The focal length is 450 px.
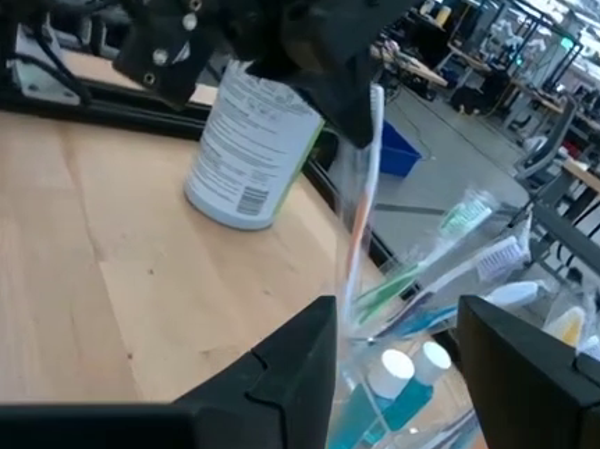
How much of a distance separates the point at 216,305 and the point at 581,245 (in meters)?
2.51

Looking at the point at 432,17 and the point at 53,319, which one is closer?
the point at 53,319

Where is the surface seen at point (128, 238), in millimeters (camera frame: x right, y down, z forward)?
(-144, 12, 402)

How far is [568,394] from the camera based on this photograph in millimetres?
56

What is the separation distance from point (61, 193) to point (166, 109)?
208mm

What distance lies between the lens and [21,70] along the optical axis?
1.588 ft

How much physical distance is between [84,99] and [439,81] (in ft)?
9.36

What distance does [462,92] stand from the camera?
5.43 meters

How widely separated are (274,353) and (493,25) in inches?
236.57

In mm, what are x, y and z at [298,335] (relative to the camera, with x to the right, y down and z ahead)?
(0, 20, 81)

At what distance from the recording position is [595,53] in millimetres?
4581

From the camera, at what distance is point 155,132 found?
55.6cm

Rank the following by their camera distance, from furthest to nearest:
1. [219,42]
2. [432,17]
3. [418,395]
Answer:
[432,17]
[418,395]
[219,42]

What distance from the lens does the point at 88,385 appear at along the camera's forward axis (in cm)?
28.6

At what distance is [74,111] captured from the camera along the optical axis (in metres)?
0.50

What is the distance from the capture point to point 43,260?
0.35m

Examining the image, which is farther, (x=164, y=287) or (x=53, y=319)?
(x=164, y=287)

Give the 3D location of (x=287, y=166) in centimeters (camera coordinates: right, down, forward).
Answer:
(-1.1, -5.6, 44.3)

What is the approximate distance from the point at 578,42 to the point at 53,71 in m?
5.66

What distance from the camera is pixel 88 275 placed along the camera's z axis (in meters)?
0.35

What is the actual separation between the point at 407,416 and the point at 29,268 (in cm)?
28.0

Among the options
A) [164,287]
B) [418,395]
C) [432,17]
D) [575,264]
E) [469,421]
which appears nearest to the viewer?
[469,421]

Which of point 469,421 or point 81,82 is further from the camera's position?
point 81,82
